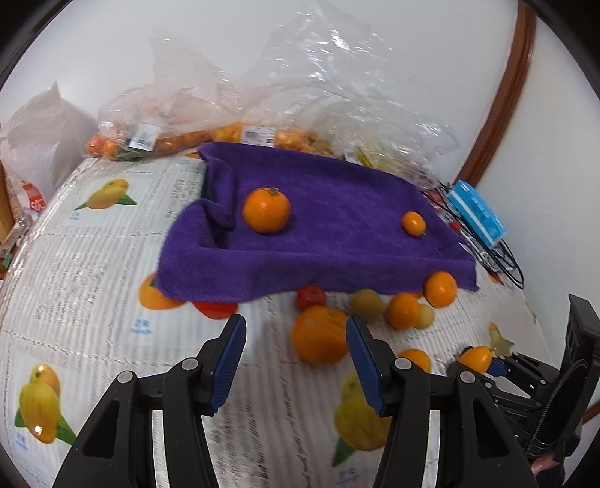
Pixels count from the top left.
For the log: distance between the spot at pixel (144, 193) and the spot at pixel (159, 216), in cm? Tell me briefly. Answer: ~5.4 centimeters
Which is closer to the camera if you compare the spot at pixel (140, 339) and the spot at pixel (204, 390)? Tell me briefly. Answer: The spot at pixel (204, 390) is nearer the lens.
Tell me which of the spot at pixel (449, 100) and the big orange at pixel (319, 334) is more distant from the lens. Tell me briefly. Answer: The more distant is the spot at pixel (449, 100).
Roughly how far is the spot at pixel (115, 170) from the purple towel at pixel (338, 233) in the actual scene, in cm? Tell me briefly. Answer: About 32.0 centimeters, straight-line.
